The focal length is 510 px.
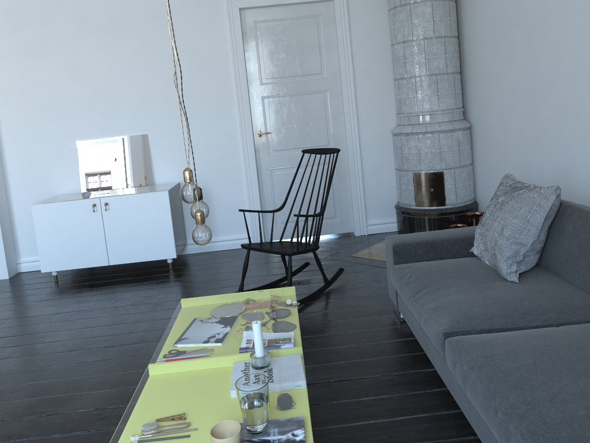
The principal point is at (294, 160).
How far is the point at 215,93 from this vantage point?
498 cm

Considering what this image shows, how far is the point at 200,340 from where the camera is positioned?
877 cm

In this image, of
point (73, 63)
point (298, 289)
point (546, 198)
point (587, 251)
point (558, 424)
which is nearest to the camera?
point (558, 424)

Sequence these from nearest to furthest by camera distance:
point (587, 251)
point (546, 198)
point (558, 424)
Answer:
point (558, 424)
point (587, 251)
point (546, 198)

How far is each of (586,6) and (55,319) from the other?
3.98 m

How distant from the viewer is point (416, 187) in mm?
4533

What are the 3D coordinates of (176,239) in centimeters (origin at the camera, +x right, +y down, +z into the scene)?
(-213, 141, 908)

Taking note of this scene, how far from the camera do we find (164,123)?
16.4 feet

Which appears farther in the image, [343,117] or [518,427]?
[343,117]

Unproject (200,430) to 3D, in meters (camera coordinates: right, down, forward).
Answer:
(-1.67, 4.73, 8.94)

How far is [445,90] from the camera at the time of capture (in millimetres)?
4429

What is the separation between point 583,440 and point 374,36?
13.6 feet

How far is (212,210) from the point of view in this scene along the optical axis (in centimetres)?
508

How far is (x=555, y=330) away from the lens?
1.97 m

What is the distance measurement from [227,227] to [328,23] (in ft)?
7.44

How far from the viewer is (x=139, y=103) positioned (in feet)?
16.3

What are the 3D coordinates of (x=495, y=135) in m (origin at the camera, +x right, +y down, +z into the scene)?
(1.63, -0.20, 4.11)

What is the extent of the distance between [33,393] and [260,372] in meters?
7.59

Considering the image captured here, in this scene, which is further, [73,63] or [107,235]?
[73,63]

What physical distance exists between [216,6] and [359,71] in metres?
1.52

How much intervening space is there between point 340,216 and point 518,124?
6.78 ft

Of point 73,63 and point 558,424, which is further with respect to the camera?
point 73,63

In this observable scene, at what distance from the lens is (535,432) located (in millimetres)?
1404
